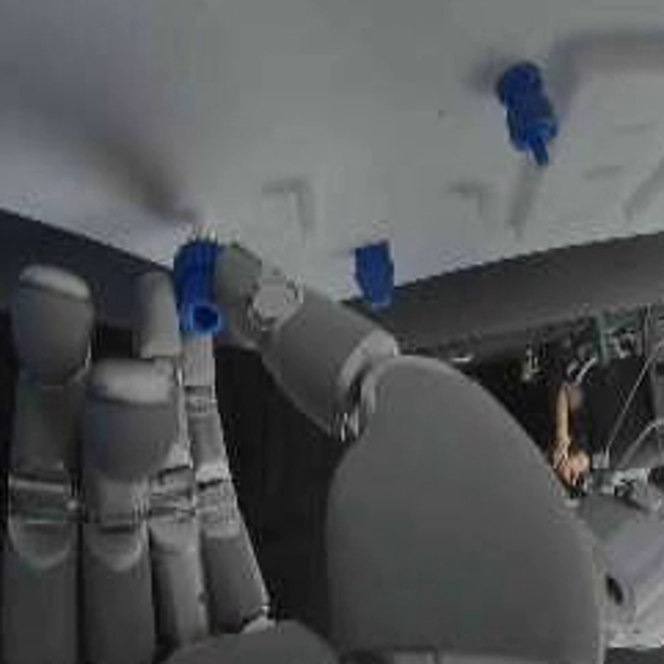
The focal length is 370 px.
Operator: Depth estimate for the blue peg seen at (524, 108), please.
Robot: 89 millimeters.
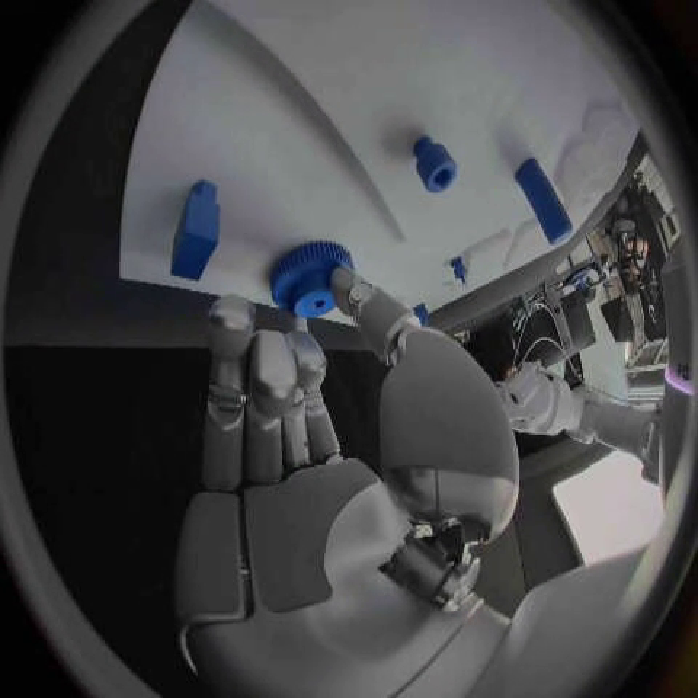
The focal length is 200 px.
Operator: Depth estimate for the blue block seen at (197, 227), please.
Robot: 48 millimeters.
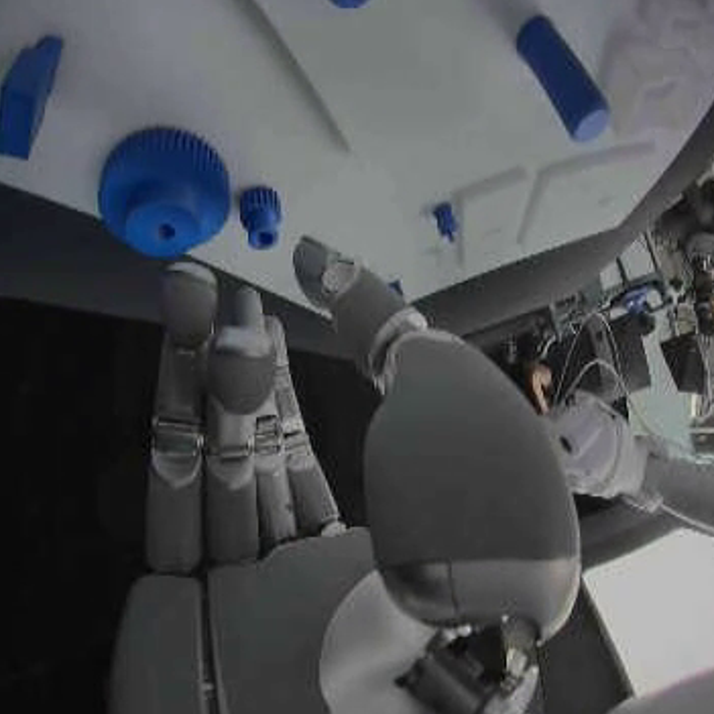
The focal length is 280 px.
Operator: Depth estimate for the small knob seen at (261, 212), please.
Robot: 122 millimeters.
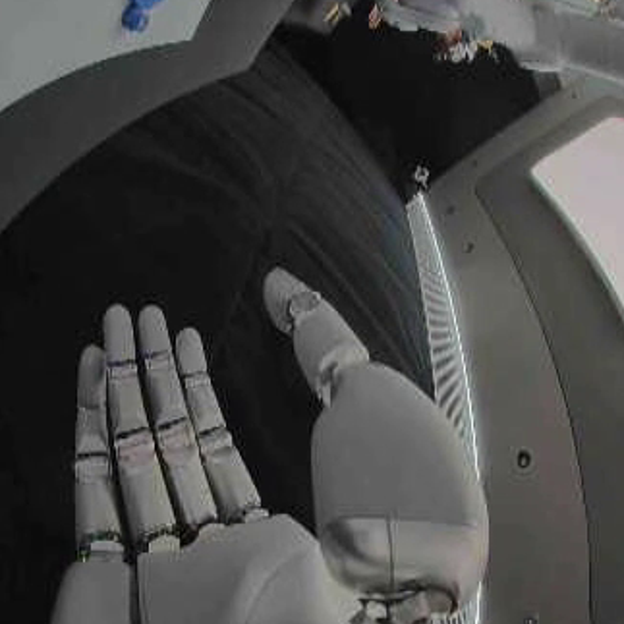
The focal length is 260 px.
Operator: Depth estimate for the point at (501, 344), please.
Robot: 1408 millimeters.
